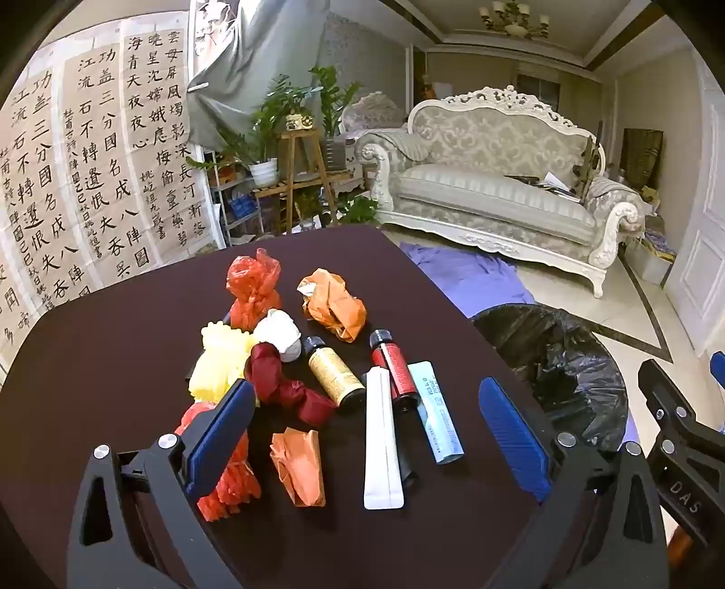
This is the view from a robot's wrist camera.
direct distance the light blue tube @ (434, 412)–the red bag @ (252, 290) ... 18.0 centimeters
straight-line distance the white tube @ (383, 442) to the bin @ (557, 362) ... 36.2 centimeters
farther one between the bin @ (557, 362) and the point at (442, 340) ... the bin @ (557, 362)
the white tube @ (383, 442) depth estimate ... 15.4 centimeters
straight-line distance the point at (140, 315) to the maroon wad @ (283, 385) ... 27.1 centimeters
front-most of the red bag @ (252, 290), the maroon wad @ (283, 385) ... the maroon wad
